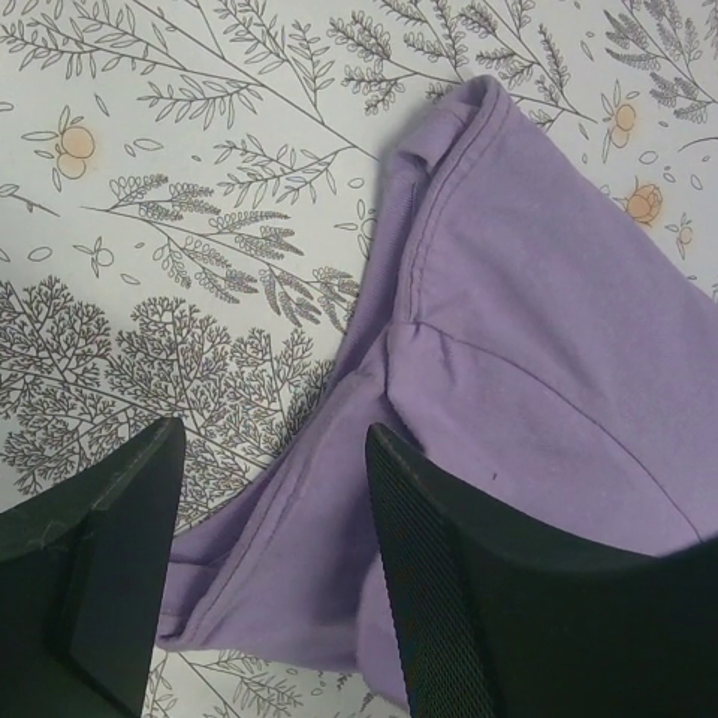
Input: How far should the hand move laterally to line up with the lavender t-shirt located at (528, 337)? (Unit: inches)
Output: Laterally, the lavender t-shirt located at (528, 337) lies away from the gripper tips by 4.3in right.
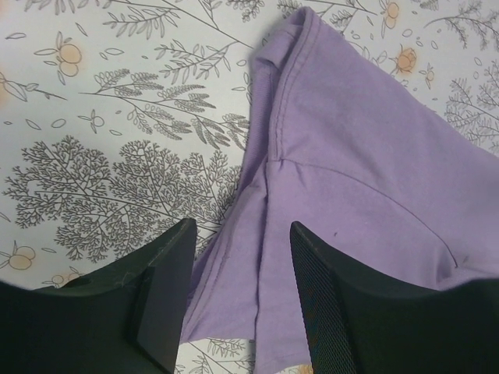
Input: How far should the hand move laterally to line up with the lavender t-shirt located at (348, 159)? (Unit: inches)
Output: Laterally, the lavender t-shirt located at (348, 159) lies away from the gripper tips by 3.2in right.
